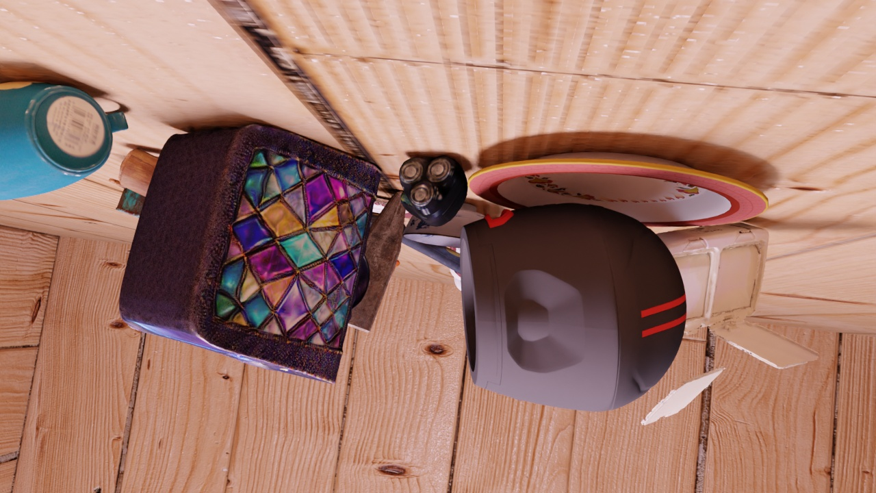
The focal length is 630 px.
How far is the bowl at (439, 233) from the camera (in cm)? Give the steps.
Edge pixels: (404, 237), (484, 217)
Physical size ≈ 9.7 cm
Size in pixels = √((484 - 404)² + (237 - 217)²) = 82 px
Distance from the camera = focal length · physical size / size in pixels = 630 · 9.7 / 82 = 74.5 cm
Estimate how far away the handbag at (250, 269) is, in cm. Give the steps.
Edge pixels: (286, 130), (228, 356)
Physical size ≈ 21.3 cm
Size in pixels = √((286 - 228)² + (356 - 130)²) = 233 px
Distance from the camera = focal length · physical size / size in pixels = 630 · 21.3 / 233 = 57.6 cm
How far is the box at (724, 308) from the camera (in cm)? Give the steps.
Edge pixels: (668, 231), (668, 417)
Physical size ≈ 17.1 cm
Size in pixels = 417 - 231 = 186 px
Distance from the camera = focal length · physical size / size in pixels = 630 · 17.1 / 186 = 57.9 cm
